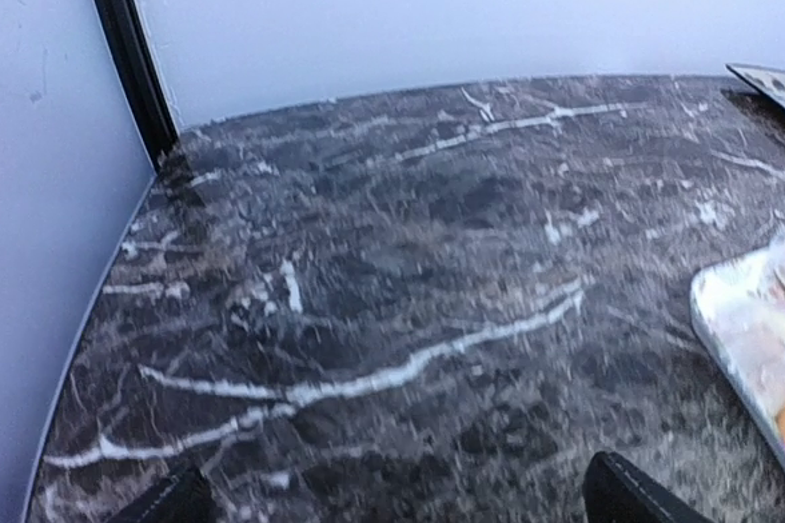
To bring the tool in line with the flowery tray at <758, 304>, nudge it right.
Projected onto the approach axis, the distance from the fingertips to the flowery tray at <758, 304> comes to 9.4cm.
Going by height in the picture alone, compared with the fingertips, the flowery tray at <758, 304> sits higher.
